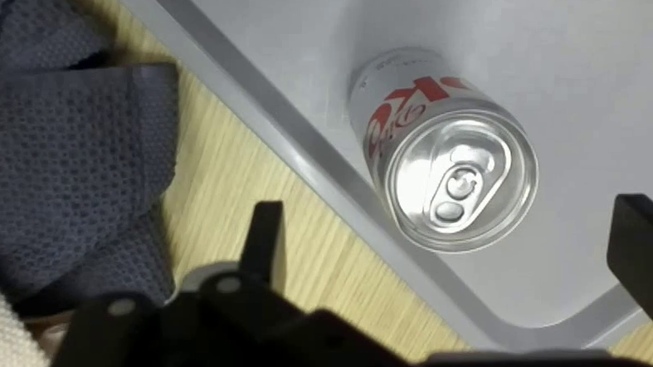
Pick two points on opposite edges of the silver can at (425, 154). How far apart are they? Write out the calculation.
Real span: about 5.2 cm
Edges: (373, 182), (507, 112)
Span in pixels = sqrt((507 - 373)^2 + (182 - 112)^2) = 151 px
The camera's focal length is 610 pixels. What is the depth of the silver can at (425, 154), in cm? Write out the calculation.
Depth = focal length * real span / span in pixels = 610 * 5.2 / 151 = 21.0 cm
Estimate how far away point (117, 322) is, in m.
0.101
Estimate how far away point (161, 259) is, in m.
0.305
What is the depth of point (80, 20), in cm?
26.5
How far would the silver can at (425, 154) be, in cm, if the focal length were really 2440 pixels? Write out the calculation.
Depth = focal length * real span / span in pixels = 2440 * 5.2 / 151 = 84.0 cm
